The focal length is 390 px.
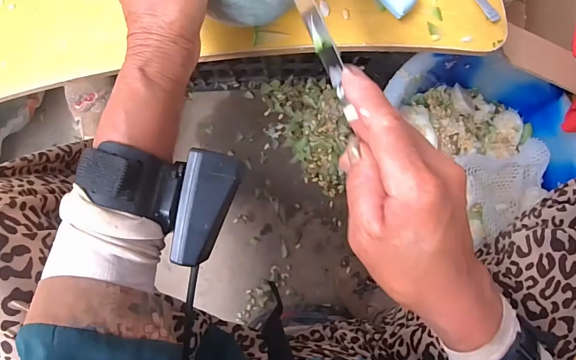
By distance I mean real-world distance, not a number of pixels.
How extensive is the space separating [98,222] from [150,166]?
0.043m

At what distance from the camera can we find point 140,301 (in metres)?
0.206

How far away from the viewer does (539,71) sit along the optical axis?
1.359 ft

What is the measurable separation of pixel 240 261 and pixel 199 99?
0.271 meters

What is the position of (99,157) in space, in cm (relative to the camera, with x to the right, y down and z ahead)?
(-10.1, -1.4, 19.4)

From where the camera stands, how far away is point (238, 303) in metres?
0.613

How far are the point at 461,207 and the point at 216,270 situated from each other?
47.9 cm

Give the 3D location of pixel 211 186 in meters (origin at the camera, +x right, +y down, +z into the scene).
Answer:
(-0.043, 0.004, 0.221)

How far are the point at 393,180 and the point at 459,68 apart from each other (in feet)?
1.450

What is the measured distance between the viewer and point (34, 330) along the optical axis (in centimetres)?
16.4

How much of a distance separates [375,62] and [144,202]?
0.392 meters

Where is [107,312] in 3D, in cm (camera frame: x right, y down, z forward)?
(-9.7, 6.9, 18.5)

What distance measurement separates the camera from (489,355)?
20.0 centimetres

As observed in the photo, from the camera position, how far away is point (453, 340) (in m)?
0.204

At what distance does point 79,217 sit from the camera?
191 millimetres

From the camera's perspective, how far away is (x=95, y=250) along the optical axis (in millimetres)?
189

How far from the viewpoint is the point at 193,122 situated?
2.027 feet
